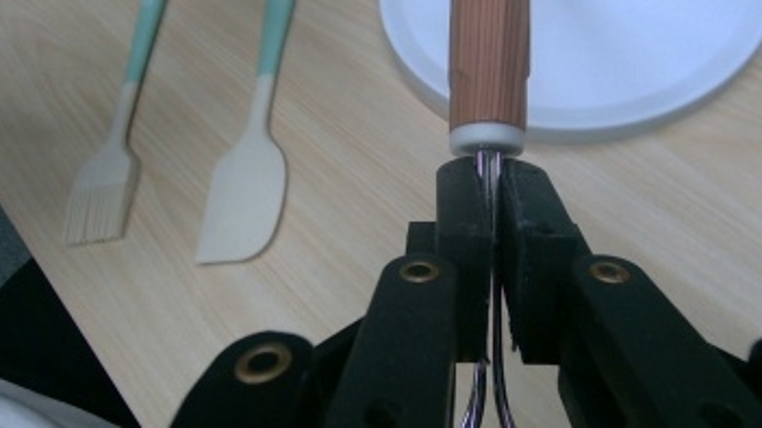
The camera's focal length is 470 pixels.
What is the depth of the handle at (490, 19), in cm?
9.6
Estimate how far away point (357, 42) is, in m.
0.269
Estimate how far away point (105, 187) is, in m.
0.242
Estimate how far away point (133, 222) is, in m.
0.238
